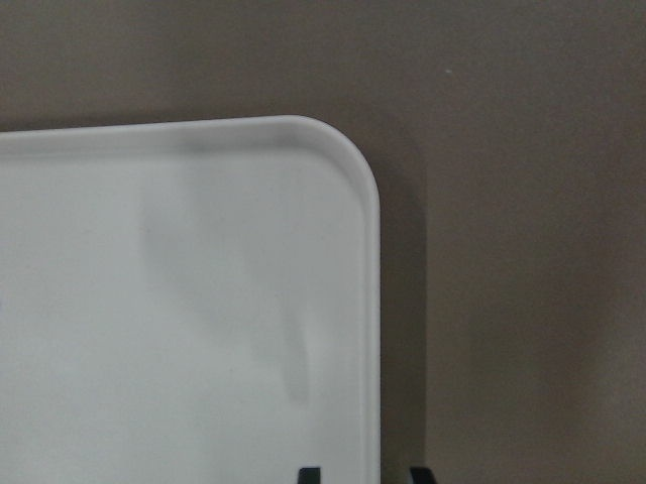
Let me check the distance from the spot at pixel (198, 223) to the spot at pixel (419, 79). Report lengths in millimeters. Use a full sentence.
The actual distance between the spot at pixel (198, 223) and the spot at pixel (419, 79) is close to 107 millimeters.

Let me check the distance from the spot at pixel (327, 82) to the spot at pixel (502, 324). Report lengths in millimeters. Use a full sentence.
The actual distance between the spot at pixel (327, 82) and the spot at pixel (502, 324) is close to 114 millimeters.

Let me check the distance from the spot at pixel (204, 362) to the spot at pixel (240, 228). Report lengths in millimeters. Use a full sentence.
The actual distance between the spot at pixel (204, 362) and the spot at pixel (240, 228) is close to 62 millimeters.

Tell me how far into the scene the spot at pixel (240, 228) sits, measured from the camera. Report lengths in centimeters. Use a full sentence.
The camera is separated from the spot at pixel (240, 228) by 19.5 centimeters.

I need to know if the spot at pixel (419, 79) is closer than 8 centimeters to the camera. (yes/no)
No.

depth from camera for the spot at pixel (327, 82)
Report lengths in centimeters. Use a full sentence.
The spot at pixel (327, 82) lies at roughly 18.1 centimeters from the camera.

